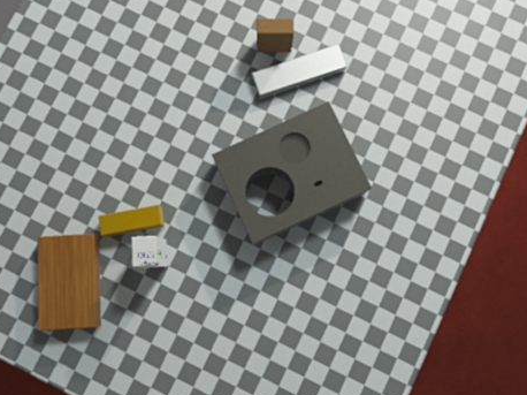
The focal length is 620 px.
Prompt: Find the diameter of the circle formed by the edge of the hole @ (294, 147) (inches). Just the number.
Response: 1.2

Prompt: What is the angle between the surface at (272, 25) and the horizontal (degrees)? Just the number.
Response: 0

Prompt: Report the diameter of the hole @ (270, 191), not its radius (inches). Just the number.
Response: 1.8

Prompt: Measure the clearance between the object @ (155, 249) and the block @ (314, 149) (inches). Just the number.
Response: 2.9

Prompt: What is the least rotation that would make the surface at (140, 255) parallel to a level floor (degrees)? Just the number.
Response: 0

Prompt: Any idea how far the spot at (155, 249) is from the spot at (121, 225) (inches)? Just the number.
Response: 2.4

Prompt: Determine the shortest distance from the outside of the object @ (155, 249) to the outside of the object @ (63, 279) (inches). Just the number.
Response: 1.7

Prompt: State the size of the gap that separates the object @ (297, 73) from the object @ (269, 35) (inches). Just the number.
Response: 0.4

